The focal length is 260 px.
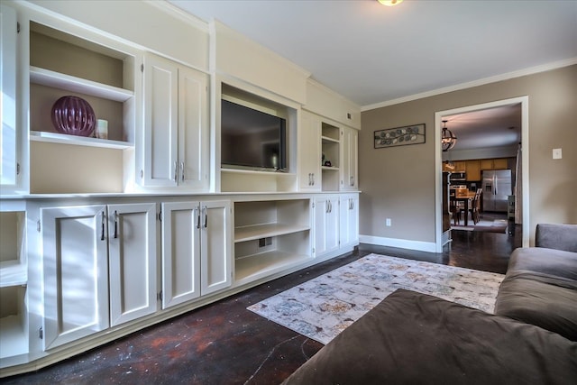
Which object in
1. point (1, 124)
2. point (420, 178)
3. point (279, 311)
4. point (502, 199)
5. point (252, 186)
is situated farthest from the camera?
point (502, 199)

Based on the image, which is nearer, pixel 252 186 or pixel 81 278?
pixel 81 278

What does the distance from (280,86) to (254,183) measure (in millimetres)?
1195

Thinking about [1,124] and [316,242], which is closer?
[1,124]

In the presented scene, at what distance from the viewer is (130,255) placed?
1.73 meters

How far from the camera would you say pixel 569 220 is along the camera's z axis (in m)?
3.03

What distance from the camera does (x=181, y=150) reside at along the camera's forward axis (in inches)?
84.8

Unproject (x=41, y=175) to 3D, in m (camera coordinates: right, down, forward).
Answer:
(-1.65, -0.11, 1.74)

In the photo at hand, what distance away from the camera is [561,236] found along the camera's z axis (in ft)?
6.95

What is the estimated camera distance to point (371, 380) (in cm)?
65

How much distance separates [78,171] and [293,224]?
90.0 inches

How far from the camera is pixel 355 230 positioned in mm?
4105

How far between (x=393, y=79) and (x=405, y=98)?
84 centimetres

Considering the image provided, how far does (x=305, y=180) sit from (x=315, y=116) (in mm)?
978

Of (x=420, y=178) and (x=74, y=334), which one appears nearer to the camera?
(x=74, y=334)

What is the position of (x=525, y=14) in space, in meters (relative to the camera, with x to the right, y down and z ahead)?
(2.01, -1.51, 2.20)

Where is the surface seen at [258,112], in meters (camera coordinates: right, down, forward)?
(-0.35, -0.93, 3.00)

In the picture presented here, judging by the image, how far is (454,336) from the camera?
33.0 inches

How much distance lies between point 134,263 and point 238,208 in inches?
59.1

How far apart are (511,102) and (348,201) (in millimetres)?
2458

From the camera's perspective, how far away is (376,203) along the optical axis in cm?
462

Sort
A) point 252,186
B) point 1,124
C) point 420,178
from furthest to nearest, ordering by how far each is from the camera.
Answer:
point 420,178 → point 252,186 → point 1,124

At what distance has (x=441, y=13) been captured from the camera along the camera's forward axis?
7.15 ft
